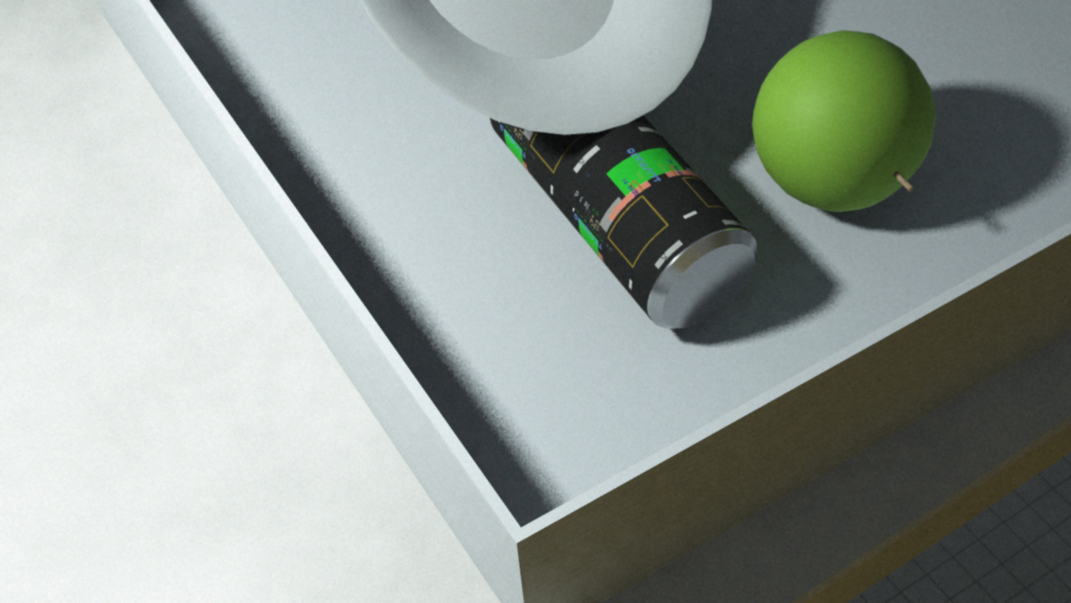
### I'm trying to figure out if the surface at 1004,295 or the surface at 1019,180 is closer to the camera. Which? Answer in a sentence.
Comparing the surface at 1004,295 and the surface at 1019,180, the smaller distance from the camera belongs to the surface at 1004,295.

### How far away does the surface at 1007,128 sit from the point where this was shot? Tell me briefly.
The surface at 1007,128 sits 80.8 cm from the camera.

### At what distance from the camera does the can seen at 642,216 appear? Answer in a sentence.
Looking through the camera, the can seen at 642,216 is about 72.4 cm away.

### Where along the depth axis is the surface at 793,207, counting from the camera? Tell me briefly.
The surface at 793,207 is at a depth of 78.7 cm.

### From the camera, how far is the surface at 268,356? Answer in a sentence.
The distance from the camera to the surface at 268,356 is 75.7 cm.

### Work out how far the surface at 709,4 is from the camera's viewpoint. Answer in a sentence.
From the viewpoint of this photo, the surface at 709,4 is 79.1 cm away.

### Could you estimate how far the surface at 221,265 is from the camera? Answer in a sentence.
The camera sees the surface at 221,265 at a depth of 78.9 cm.

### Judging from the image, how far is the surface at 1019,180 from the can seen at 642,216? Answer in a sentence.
The distance from the surface at 1019,180 to the can seen at 642,216 is 18.1 cm.

